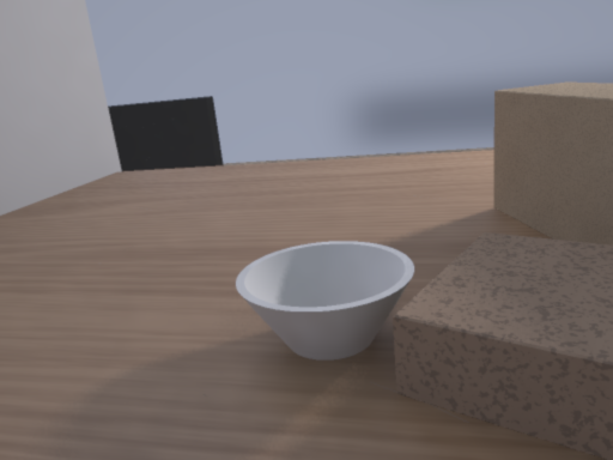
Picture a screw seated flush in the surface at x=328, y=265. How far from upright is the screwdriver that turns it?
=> approximately 60 deg
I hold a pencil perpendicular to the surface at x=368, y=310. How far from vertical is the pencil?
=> approximately 61 deg
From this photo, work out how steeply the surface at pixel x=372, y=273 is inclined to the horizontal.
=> approximately 59 deg
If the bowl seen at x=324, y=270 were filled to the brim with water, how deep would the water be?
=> approximately 3.0 cm
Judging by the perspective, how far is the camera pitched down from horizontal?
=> approximately 17 deg
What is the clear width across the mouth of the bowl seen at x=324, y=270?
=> approximately 7.9 cm
